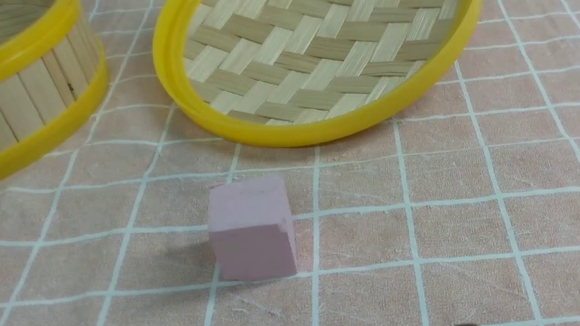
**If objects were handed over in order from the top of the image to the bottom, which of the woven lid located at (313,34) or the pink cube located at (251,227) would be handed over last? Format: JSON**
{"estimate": "the pink cube"}

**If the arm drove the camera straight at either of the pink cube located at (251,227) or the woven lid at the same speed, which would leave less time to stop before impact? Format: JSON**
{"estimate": "the pink cube"}

